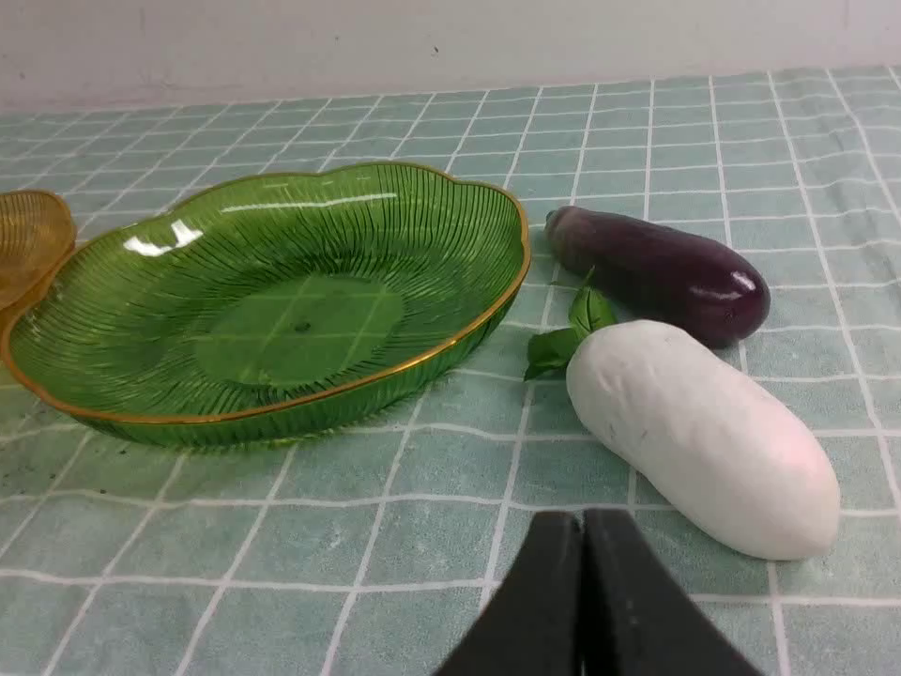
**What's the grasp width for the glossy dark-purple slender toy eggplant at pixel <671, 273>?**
About 4.4 cm across.

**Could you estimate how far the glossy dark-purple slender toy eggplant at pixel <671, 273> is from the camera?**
I'd estimate 38.8 cm.

